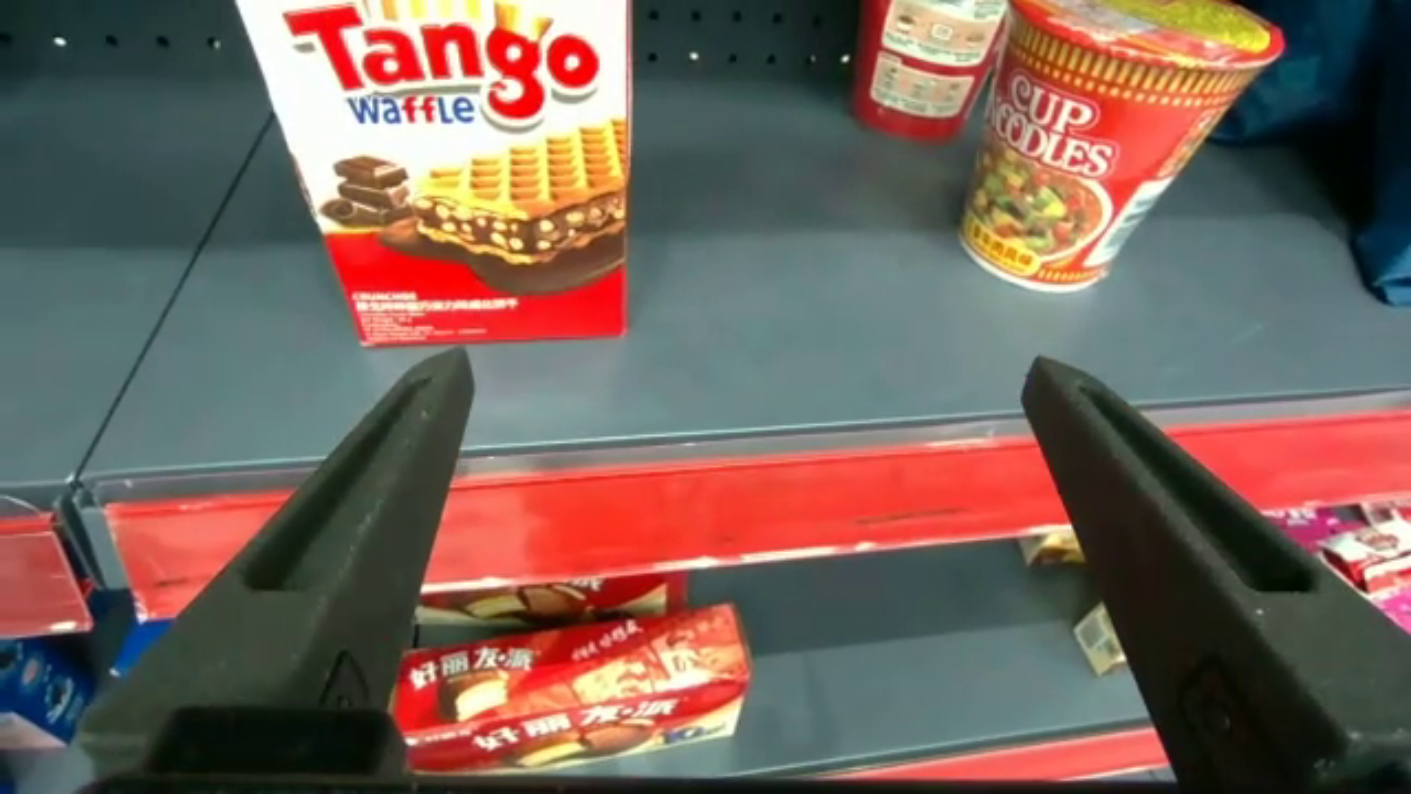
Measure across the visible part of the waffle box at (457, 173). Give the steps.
True span ≈ 10.4 cm
Endpoints: (298, 173), (629, 173)
Span in the image = 629 - 298 = 331 px
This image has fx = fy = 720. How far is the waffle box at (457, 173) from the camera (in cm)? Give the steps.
Depth = focal length × true span / span in the image = 720 × 10.4 / 331 = 22.6 cm
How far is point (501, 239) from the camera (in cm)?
25.0
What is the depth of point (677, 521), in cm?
25.8
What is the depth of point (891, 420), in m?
0.265
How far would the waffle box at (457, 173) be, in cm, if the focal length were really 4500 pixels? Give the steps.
Depth = focal length × true span / span in the image = 4500 × 10.4 / 331 = 141.4 cm
